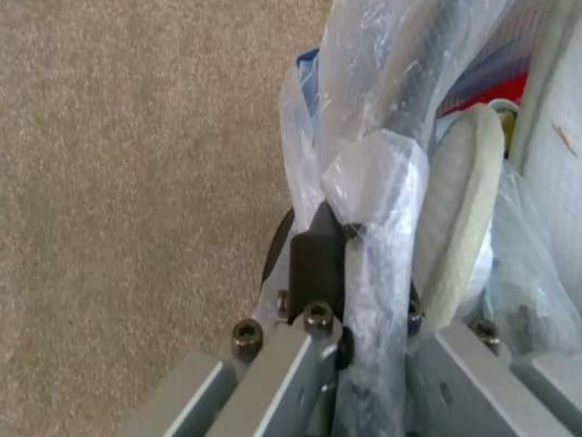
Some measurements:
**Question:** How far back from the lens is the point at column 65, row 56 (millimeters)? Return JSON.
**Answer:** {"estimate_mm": 402}

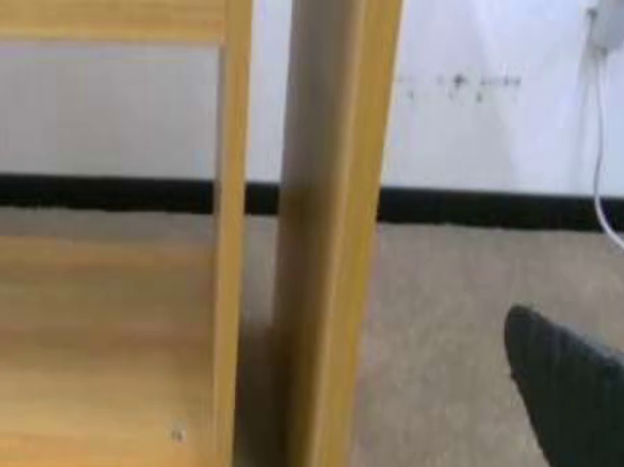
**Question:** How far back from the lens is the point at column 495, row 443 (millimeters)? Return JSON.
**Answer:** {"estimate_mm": 826}

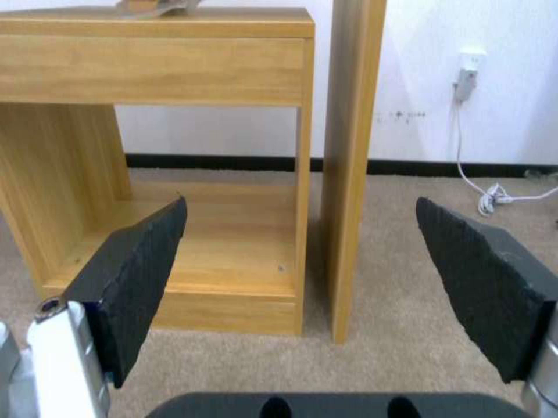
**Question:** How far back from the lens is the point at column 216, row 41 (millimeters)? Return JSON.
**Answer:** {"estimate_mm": 411}

